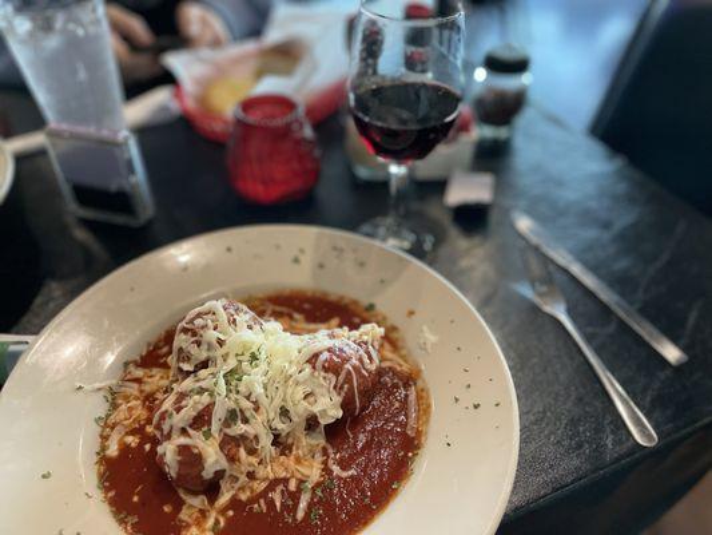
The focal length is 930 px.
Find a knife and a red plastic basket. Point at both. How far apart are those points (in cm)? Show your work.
Knife: at (597, 288), depth: about 69.4 cm
Red plastic basket: at (225, 125), depth: about 81.8 cm
Gap across the image: about 32.8 cm
Depth gap = 81.8 - 69.4 = 12.4 cm
Straight-line distance = sqrt(gap across the image^2 + depth gap^2) = sqrt(32.8^2 + 12.4^2) = 35.1 cm
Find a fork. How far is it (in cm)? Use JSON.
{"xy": [601, 371], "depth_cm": 63.1}
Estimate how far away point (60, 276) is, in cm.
69.7
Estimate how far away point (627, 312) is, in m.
0.676
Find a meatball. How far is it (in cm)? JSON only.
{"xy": [193, 452], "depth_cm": 54.1}
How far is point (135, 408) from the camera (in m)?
0.588
